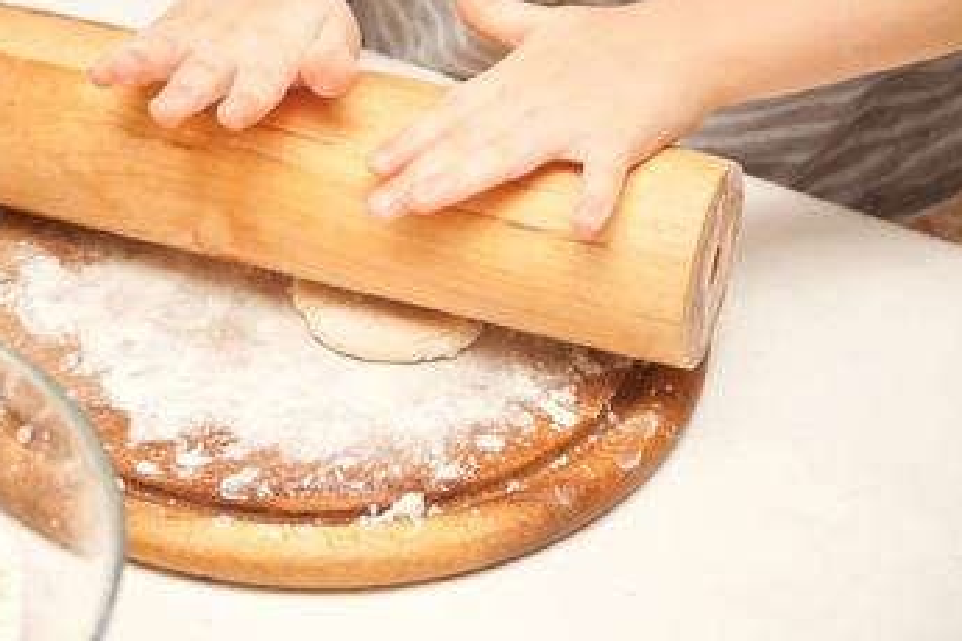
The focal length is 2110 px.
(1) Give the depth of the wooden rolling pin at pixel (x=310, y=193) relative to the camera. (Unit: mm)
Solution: around 705 mm
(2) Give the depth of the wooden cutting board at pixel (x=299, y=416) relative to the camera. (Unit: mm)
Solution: around 685 mm
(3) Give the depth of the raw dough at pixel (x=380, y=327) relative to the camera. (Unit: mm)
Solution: around 717 mm
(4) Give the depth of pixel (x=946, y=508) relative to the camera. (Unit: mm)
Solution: around 696 mm
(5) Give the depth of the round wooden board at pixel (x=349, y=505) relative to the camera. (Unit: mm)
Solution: around 659 mm
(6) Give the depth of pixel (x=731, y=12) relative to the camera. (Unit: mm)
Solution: around 734 mm
